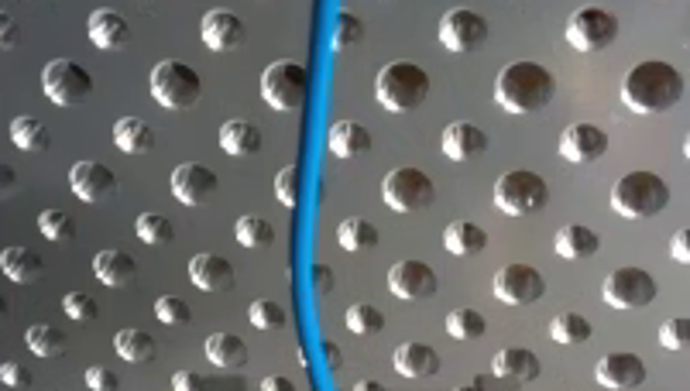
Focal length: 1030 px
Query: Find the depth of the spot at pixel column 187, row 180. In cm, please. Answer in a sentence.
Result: The depth at the spot at pixel column 187, row 180 is 19.6cm.
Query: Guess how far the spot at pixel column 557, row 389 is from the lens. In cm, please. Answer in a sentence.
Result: The depth at the spot at pixel column 557, row 389 is 20.4cm.
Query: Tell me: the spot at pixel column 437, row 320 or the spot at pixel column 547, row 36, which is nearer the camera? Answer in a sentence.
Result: Looking at the spot at pixel column 437, row 320 and the spot at pixel column 547, row 36, the camera sits closer to the spot at pixel column 547, row 36.
